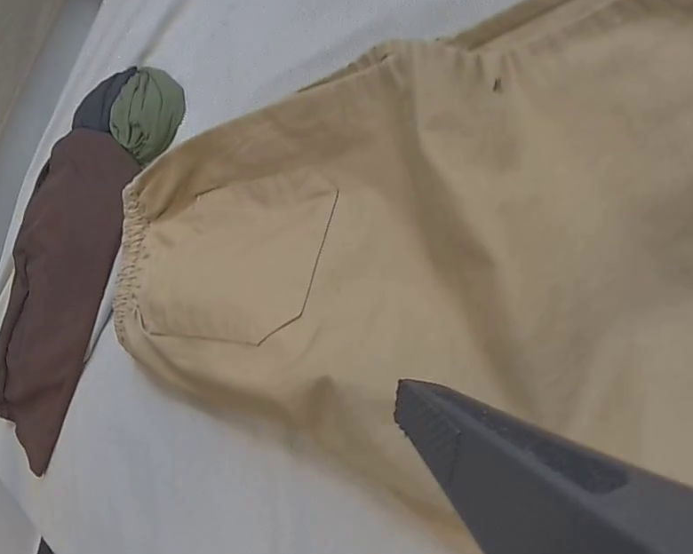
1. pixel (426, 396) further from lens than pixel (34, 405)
no
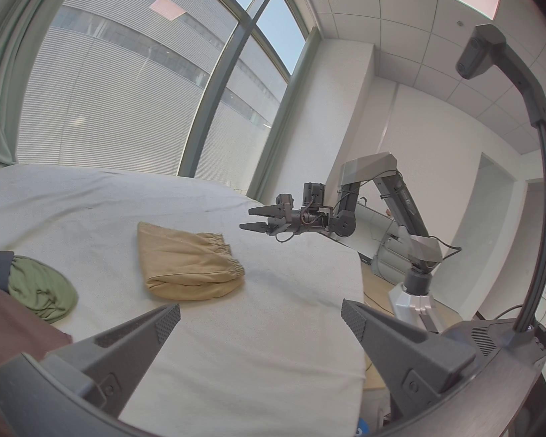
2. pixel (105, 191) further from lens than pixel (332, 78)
no
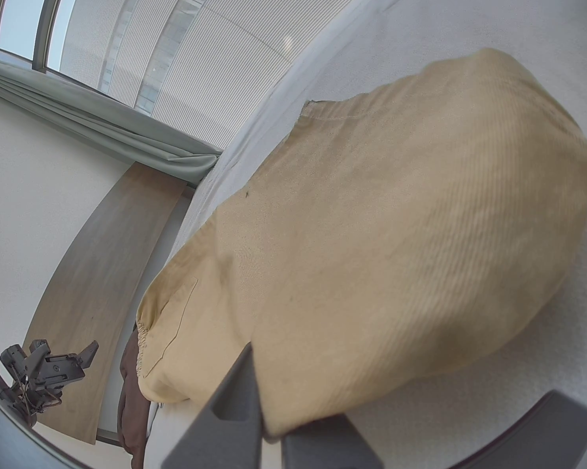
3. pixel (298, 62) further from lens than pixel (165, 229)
no
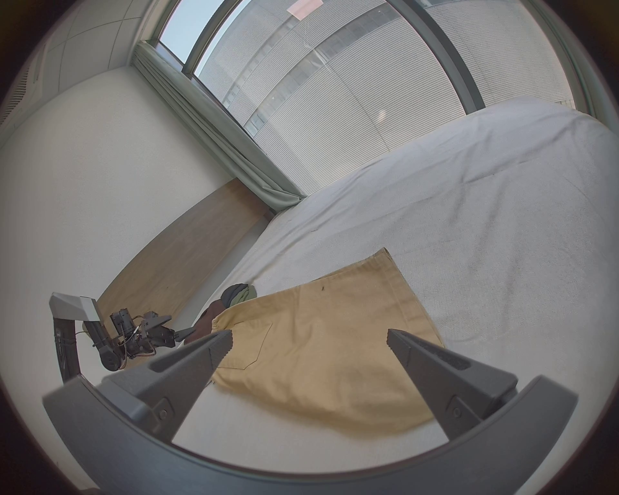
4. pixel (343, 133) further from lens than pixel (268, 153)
no
